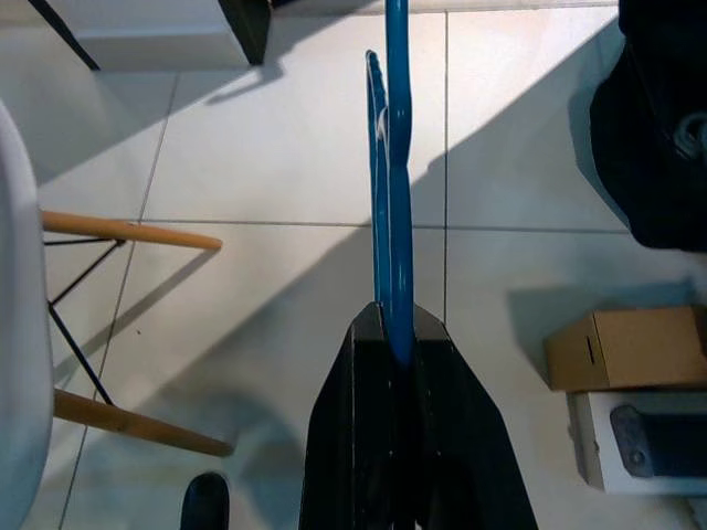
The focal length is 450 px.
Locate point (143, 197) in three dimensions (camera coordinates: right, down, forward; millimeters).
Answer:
(-406, -111, 847)

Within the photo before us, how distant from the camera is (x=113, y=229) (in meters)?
0.611

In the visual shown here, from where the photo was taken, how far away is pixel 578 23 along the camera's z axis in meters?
0.889

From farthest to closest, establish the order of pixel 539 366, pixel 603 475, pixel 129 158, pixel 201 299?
1. pixel 129 158
2. pixel 201 299
3. pixel 539 366
4. pixel 603 475

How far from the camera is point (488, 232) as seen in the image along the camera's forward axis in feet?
2.459

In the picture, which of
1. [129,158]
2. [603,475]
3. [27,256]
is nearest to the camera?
[27,256]

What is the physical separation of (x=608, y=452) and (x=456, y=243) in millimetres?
362

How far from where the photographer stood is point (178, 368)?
2.395 ft

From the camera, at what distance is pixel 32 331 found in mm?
311

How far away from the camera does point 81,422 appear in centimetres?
46.3

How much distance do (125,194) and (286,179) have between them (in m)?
0.317

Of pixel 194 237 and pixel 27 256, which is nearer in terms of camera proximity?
pixel 27 256

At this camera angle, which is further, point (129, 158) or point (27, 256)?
point (129, 158)

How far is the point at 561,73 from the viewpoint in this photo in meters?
0.850

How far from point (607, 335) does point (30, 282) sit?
542mm

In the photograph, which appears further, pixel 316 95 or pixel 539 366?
pixel 316 95

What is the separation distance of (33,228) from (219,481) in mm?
480

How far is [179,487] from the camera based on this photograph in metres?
0.663

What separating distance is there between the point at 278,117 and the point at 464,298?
1.636ft

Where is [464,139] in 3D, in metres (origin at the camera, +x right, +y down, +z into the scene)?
(0.198, -0.212, 0.818)

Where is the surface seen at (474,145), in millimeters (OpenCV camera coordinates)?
(215, -201, 812)

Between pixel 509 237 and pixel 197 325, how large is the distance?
1.788 ft

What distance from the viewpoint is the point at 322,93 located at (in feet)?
2.913
